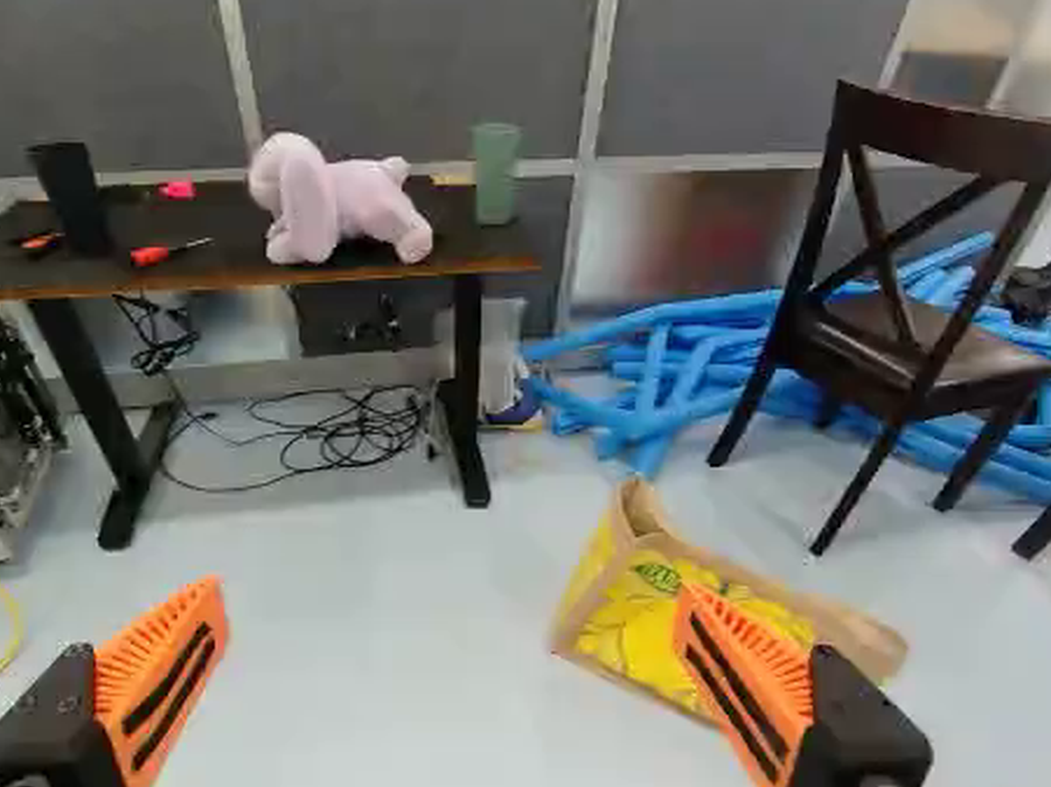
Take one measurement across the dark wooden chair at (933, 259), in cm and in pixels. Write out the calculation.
Physical size ≈ 81.2 cm
Edges: (842, 526), (984, 113)
Size in the image = sqrt((984 - 842)^2 + (526 - 113)^2) = 437 px
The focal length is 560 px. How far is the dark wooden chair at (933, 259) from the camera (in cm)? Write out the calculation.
Depth = focal length * physical size / size in the image = 560 * 81.2 / 437 = 104.1 cm
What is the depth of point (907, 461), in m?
1.609
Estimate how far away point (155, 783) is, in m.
0.939
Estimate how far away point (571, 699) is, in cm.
106.2
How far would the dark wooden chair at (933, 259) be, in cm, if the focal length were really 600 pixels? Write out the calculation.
Depth = focal length * physical size / size in the image = 600 * 81.2 / 437 = 111.5 cm
